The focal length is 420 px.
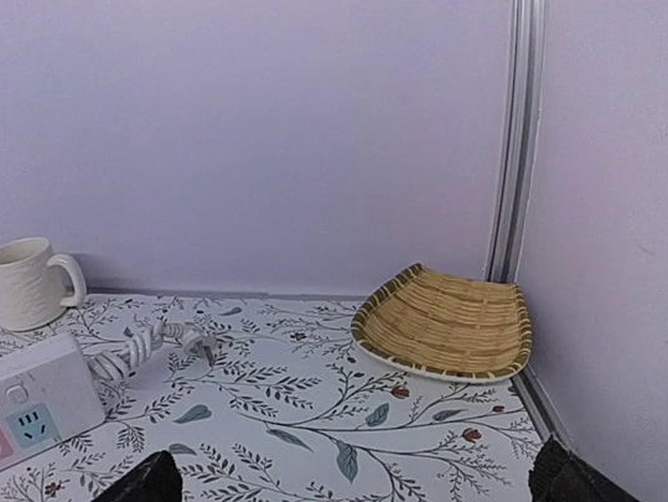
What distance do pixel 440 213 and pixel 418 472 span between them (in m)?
0.321

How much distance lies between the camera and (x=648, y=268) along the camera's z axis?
0.804 ft

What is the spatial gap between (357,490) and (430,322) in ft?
0.712

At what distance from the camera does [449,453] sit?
0.278 m

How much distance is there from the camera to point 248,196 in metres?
0.495

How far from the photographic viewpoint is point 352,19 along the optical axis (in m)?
0.419

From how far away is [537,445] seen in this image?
0.276 metres

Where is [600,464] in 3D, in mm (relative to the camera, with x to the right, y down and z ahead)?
(217, 174, 267)

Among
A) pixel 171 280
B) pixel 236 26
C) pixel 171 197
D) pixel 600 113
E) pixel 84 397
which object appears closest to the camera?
pixel 84 397

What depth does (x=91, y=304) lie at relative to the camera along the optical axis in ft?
1.540

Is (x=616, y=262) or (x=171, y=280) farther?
(x=171, y=280)

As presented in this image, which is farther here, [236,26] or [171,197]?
[171,197]

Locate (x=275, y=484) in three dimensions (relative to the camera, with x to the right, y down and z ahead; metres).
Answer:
(-0.041, 0.157, 0.254)

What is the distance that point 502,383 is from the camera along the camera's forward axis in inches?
13.82

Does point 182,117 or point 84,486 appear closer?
point 84,486

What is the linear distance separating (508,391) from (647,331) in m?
0.139

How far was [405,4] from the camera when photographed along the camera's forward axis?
41.1cm

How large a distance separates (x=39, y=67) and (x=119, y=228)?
25.0 centimetres

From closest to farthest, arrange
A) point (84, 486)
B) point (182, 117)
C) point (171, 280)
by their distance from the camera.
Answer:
point (84, 486) < point (182, 117) < point (171, 280)

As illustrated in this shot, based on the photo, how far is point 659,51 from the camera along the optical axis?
0.213 m

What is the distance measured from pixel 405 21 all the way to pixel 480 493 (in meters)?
0.456

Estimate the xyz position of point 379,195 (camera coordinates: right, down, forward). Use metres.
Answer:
(0.054, -0.066, 0.495)

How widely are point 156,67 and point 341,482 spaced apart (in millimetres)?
465
